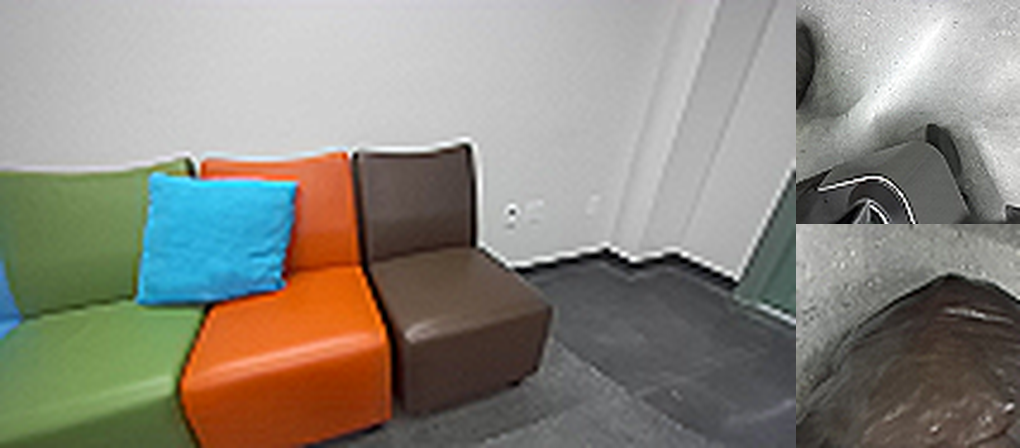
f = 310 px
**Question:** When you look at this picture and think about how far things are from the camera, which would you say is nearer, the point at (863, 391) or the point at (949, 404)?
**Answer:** point at (949, 404)

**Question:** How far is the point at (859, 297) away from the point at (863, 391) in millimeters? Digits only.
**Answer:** 222

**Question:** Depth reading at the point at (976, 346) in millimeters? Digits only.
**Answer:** 268

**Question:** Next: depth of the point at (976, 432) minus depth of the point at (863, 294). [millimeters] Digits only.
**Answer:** -248

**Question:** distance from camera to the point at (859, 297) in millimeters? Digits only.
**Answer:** 443

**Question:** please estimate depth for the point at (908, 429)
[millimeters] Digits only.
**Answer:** 203

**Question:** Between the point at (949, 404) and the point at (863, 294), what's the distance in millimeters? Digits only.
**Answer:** 271

